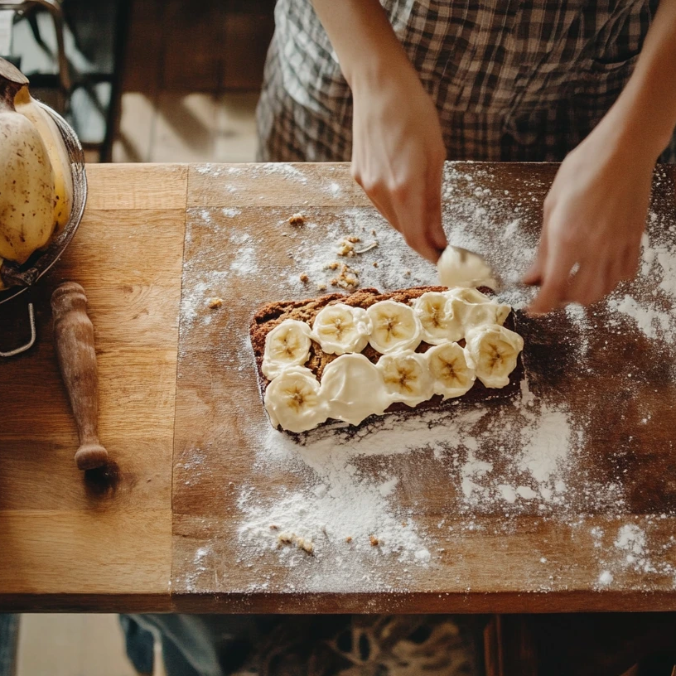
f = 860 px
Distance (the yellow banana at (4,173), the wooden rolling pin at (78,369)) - 158 millimeters
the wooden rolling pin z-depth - 678 millimeters
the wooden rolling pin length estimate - 148 millimeters
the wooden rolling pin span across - 27 millimeters
